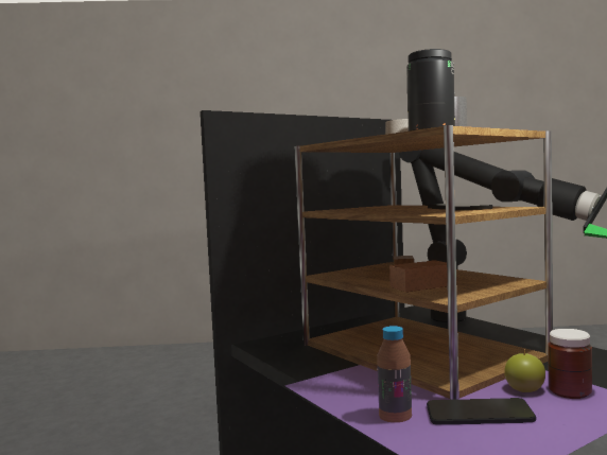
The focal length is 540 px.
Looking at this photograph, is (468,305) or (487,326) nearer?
(468,305)

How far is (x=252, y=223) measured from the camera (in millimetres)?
1336

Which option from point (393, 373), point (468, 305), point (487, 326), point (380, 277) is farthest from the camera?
point (487, 326)

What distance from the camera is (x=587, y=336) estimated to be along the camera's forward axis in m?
0.82

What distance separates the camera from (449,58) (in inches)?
36.30

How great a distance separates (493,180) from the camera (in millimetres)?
1151

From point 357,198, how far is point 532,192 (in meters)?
0.51

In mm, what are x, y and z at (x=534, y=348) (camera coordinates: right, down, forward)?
(476, 250, 1079)

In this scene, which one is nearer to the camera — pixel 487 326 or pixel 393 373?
pixel 393 373

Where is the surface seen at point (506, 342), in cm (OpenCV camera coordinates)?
(43.8, 24.8, 113.3)

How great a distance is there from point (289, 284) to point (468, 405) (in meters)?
0.67

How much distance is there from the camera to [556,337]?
2.721 feet

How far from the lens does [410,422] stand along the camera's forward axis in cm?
78.7

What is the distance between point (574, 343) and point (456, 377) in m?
0.19

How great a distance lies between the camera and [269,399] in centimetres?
138.2

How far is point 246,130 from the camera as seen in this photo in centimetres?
131.8

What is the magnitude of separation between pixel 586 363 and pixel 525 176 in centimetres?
45.7
